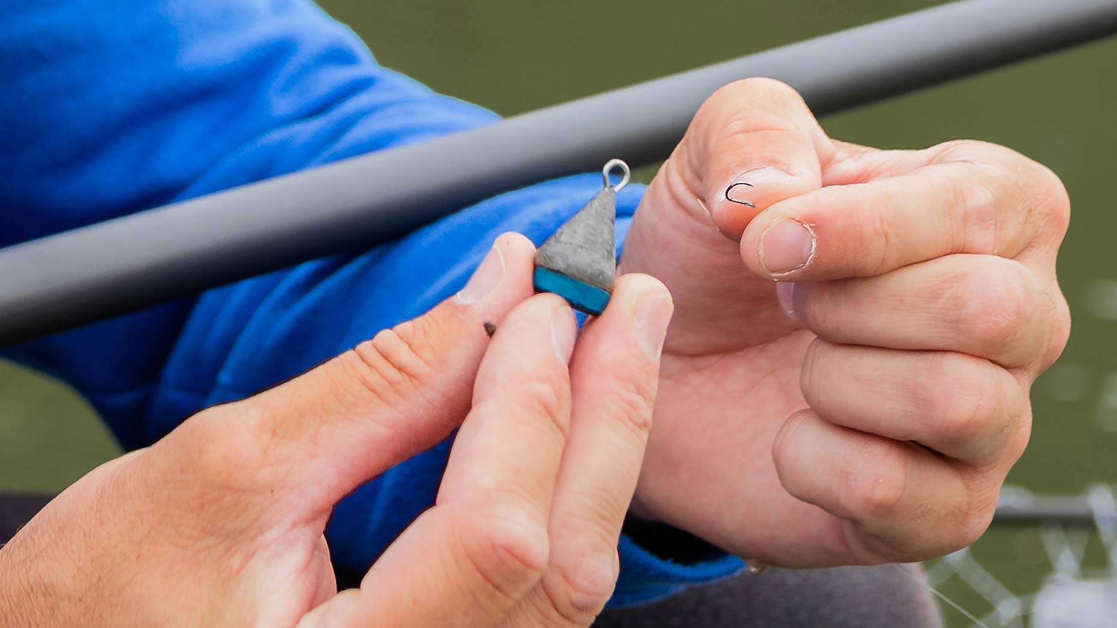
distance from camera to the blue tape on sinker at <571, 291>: 0.30m
